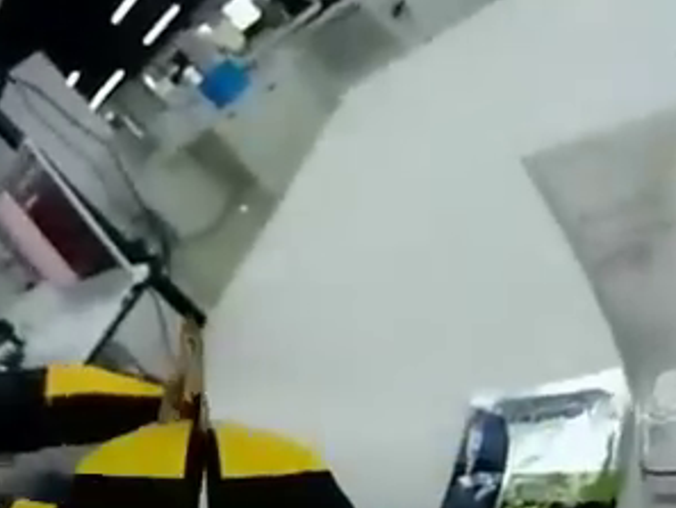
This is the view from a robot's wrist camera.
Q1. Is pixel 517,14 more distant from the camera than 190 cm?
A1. No.

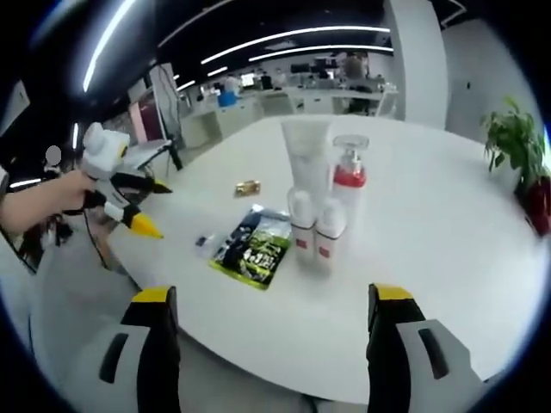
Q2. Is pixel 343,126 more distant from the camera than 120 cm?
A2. No.

